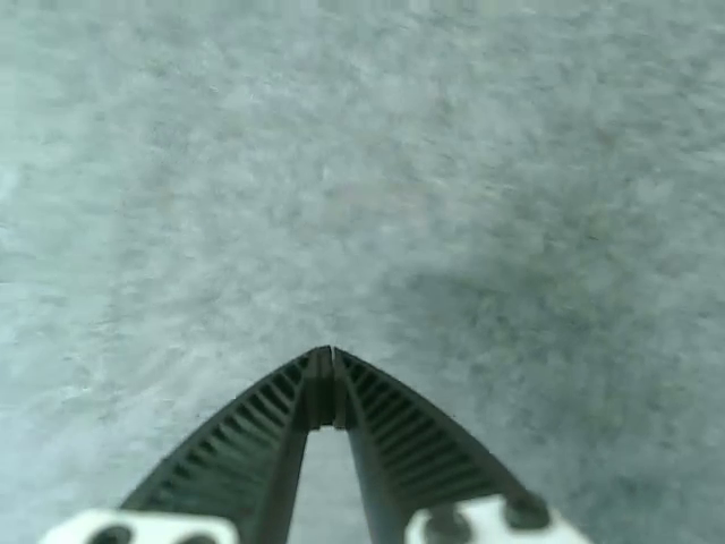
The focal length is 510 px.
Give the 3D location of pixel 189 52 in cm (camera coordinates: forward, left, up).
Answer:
(25.2, 8.4, 10.8)

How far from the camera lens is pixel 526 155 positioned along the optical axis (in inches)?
8.67

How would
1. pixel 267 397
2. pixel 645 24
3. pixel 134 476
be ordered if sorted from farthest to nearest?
pixel 645 24, pixel 134 476, pixel 267 397

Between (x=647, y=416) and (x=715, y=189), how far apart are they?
9.6 centimetres

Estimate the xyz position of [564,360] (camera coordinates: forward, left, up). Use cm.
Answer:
(20.0, -8.0, -3.4)

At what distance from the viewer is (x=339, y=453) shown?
0.20 meters

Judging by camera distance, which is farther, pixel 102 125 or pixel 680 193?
pixel 102 125

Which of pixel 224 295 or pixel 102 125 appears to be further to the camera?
pixel 102 125

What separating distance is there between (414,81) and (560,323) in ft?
0.41

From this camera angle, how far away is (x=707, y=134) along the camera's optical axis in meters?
0.21

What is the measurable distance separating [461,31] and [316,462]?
0.20 m

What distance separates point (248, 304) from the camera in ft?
0.72

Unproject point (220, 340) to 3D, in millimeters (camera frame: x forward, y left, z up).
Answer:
(217, 60, -28)

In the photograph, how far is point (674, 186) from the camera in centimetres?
21.1

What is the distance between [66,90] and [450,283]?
21.1 cm

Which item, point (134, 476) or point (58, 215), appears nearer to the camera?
point (134, 476)

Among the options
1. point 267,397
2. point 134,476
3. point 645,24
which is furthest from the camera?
point 645,24

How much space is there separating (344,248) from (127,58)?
0.15 m

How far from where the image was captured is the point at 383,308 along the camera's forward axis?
0.21 metres

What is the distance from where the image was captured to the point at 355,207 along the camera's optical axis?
0.734 feet

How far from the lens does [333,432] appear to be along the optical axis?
20.3 centimetres

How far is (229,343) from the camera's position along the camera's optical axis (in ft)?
0.71

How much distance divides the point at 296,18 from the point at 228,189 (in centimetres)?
9.2
